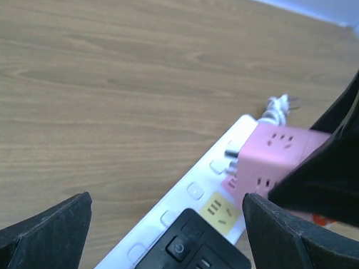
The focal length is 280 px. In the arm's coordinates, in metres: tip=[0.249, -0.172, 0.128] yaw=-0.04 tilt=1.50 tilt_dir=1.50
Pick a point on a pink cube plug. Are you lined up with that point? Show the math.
Pink cube plug: pixel (269, 160)
Going straight down, the gripper lands at: (130, 251)
Gap right in the picture ≈ 0.077 m
Gap up in the picture ≈ 0.045 m
Picture right, in the arm's axes = (cos(yaw), sin(yaw)) = (cos(-0.04), sin(-0.04)) = (0.999, -0.040)
Picture up, in the arm's axes = (-sin(yaw), cos(yaw)) = (0.040, 0.999)
Move = gap right × picture right + gap up × picture up = 0.077 × (0.999, -0.040) + 0.045 × (0.040, 0.999) = (0.079, 0.042) m
New position = tip + move = (0.249, -0.172) + (0.079, 0.042) = (0.328, -0.130) m
Distance to move = √(0.079² + 0.042²) = 0.089 m
Lined up (within 0.02 m)? 0.089 ≥ 0.02, so no
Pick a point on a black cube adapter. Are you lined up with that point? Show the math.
Black cube adapter: pixel (194, 267)
Going straight down, the gripper lands at: (130, 251)
Gap right in the picture ≈ 0.029 m
Gap up in the picture ≈ -0.025 m
Picture right, in the arm's axes = (cos(yaw), sin(yaw)) = (cos(-0.04), sin(-0.04)) = (0.999, -0.040)
Picture up, in the arm's axes = (-sin(yaw), cos(yaw)) = (0.040, 0.999)
Move = gap right × picture right + gap up × picture up = 0.029 × (0.999, -0.040) + (-0.025) × (0.040, 0.999) = (0.028, -0.026) m
New position = tip + move = (0.249, -0.172) + (0.028, -0.026) = (0.277, -0.198) m
Distance to move = √(0.028² + (-0.026)²) = 0.038 m
Lined up (within 0.02 m)? 0.038 ≥ 0.02, so no
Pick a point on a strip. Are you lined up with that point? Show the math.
Strip: pixel (191, 189)
Going straight down, the gripper lands at: (130, 251)
Gap right in the picture ≈ 0.052 m
Gap up in the picture ≈ 0.065 m
Picture right, in the arm's axes = (cos(yaw), sin(yaw)) = (cos(-0.04), sin(-0.04)) = (0.999, -0.040)
Picture up, in the arm's axes = (-sin(yaw), cos(yaw)) = (0.040, 0.999)
Move = gap right × picture right + gap up × picture up = 0.052 × (0.999, -0.040) + 0.065 × (0.040, 0.999) = (0.055, 0.063) m
New position = tip + move = (0.249, -0.172) + (0.055, 0.063) = (0.304, -0.109) m
Distance to move = √(0.055² + 0.063²) = 0.084 m
Lined up (within 0.02 m)? 0.084 ≥ 0.02, so no
